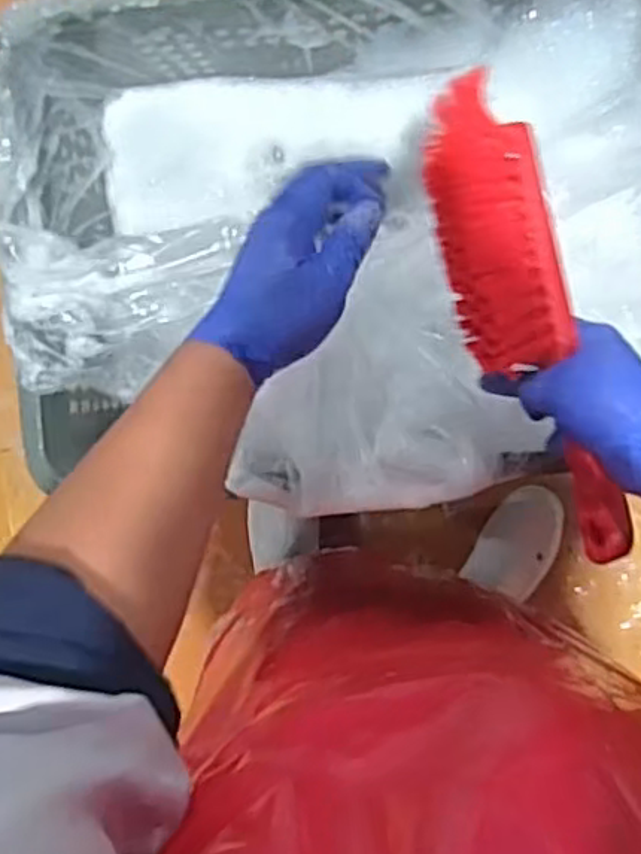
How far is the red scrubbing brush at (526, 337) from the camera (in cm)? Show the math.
Opposite edges: (464, 73), (591, 561)
Physical span parallel to the image plane ≈ 29.2 cm
Span in the image = sqrt((591 - 464)^2 + (561 - 73)^2) = 504 px
Focal length ≈ 900 px
Depth = focal length * physical span / span in the image = 900 * 29.2 / 504 = 52.1 cm
